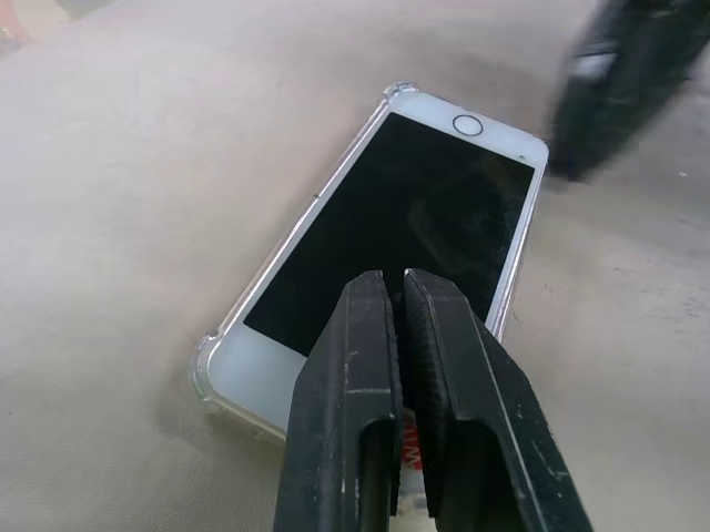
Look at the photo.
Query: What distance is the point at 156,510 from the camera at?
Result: 7.8 cm
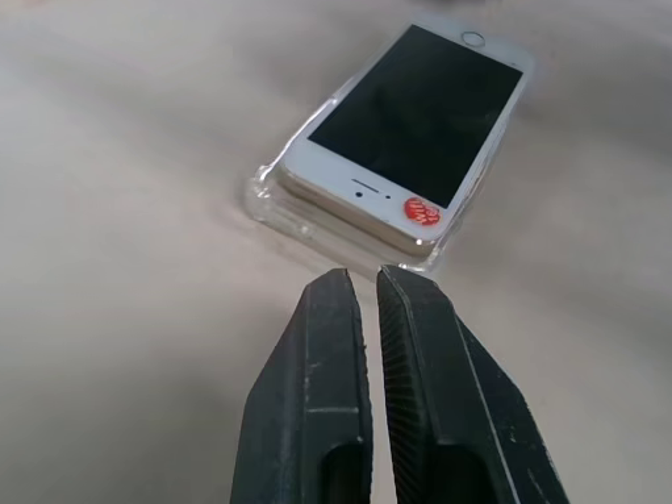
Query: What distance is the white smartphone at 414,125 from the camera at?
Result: 17.9 cm
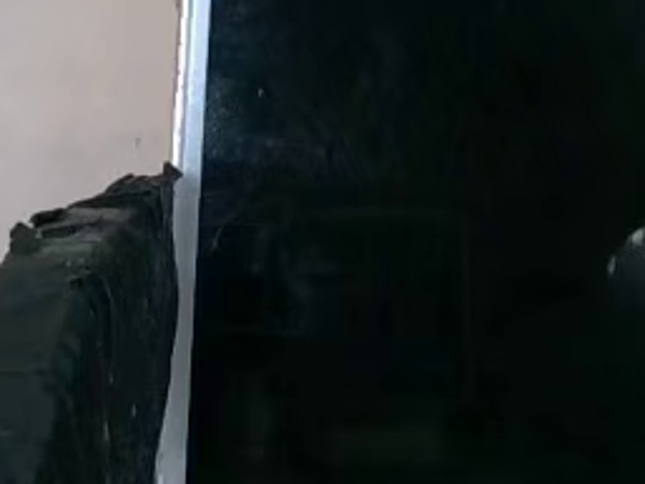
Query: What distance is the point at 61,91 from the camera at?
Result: 11.0 cm
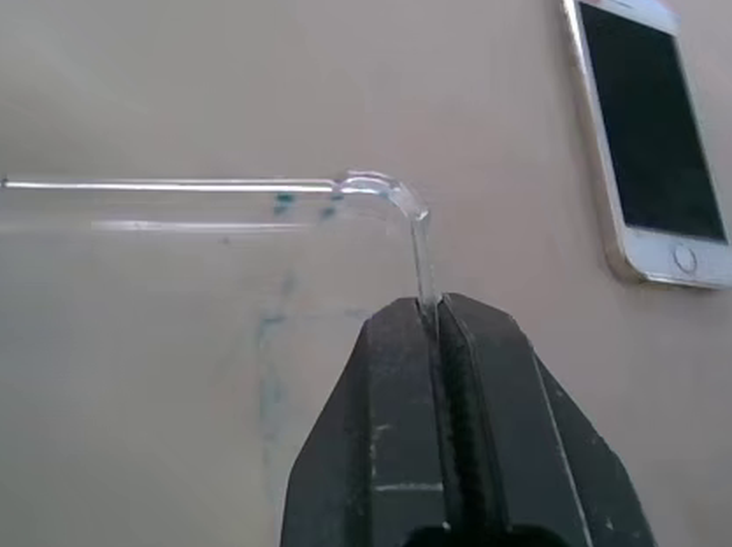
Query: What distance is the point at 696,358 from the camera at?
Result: 21.3 cm
